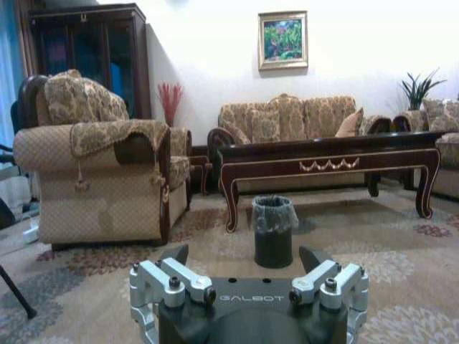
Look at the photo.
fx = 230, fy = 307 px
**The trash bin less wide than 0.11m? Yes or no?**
no

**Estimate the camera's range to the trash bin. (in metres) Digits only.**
1.24

